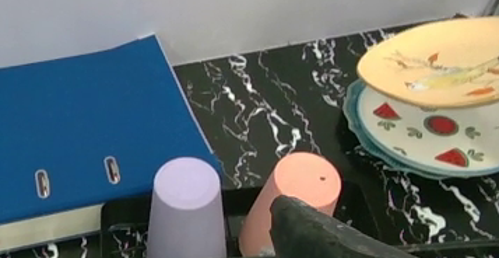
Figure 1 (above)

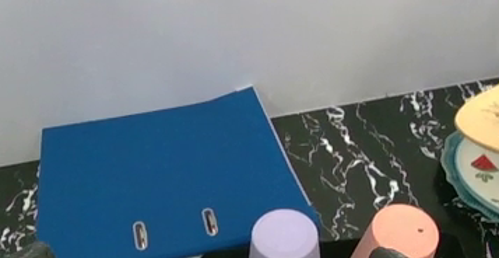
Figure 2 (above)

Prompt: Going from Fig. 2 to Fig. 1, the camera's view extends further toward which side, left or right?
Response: Right

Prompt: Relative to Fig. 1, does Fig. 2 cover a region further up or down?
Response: Up

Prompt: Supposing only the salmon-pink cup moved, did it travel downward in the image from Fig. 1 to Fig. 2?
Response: Yes

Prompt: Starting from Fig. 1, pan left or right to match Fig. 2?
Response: Left

